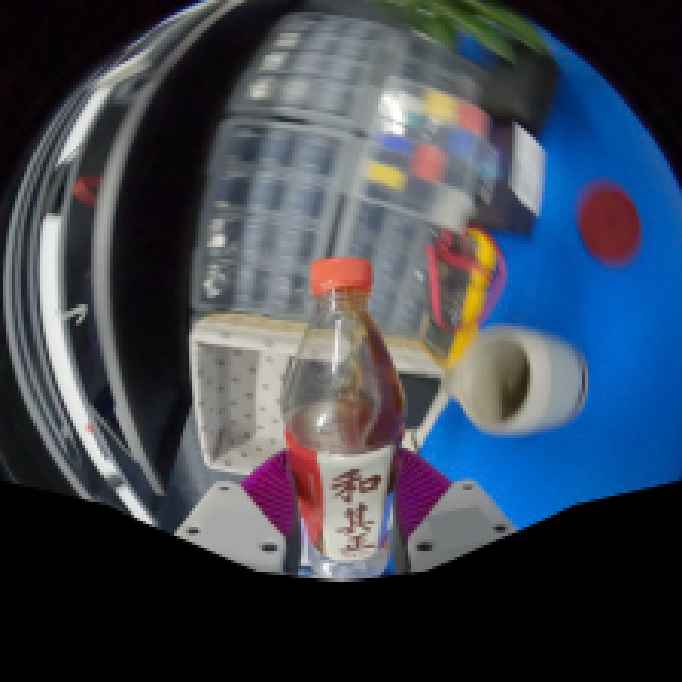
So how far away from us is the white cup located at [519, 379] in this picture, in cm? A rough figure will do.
Roughly 19 centimetres from the viewpoint.
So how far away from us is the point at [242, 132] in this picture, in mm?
Around 237 millimetres.
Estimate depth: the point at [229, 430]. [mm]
Its depth is about 414 millimetres.
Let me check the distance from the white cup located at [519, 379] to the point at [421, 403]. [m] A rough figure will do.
Close to 0.19 metres.
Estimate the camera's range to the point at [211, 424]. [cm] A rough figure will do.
Estimated at 34 centimetres.
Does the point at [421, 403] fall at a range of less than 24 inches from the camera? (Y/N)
Y
